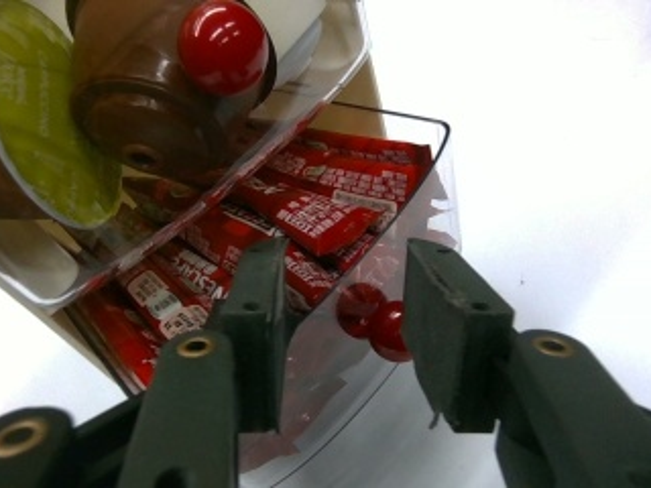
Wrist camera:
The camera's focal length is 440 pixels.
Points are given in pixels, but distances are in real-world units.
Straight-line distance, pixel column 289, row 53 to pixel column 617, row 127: 20.0 cm.
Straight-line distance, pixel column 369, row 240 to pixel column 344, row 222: 0.9 cm.
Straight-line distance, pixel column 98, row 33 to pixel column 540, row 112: 24.5 cm.
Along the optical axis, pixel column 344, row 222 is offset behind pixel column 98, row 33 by 3.5 cm.
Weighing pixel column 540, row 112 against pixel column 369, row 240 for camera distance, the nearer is pixel column 369, row 240.
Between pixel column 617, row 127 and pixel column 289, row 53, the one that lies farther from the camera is pixel column 617, row 127.
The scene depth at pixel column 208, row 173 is 11.1 cm.
